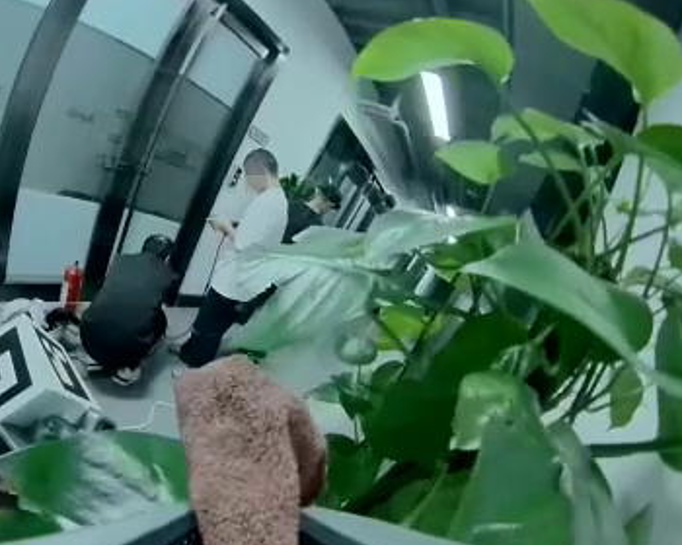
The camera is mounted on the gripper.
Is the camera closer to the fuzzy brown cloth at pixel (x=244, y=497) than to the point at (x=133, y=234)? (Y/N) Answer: Y.
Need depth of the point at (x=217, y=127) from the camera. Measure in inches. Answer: Along the camera's viewing axis, the point at (x=217, y=127) is 86.5 in out.
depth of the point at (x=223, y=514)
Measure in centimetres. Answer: The z-distance from the camera to the point at (x=223, y=514) is 6.0 cm.
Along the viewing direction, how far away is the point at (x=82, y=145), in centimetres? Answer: The estimated depth of the point at (x=82, y=145) from the camera is 138.7 cm.
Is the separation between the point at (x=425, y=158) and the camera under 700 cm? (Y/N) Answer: Y.
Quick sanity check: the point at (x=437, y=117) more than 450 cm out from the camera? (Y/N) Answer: N.
